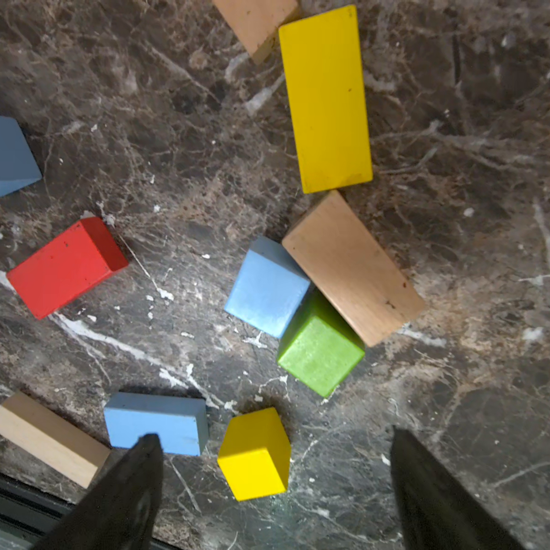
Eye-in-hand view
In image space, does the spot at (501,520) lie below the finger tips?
Yes.

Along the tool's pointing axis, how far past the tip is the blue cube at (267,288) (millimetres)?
54 millimetres.

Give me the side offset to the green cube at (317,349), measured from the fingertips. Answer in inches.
0.7 inches right.

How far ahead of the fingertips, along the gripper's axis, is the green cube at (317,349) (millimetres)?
48 millimetres.

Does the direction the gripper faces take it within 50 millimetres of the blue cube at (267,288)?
Yes.

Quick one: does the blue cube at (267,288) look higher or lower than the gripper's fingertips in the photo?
Higher.

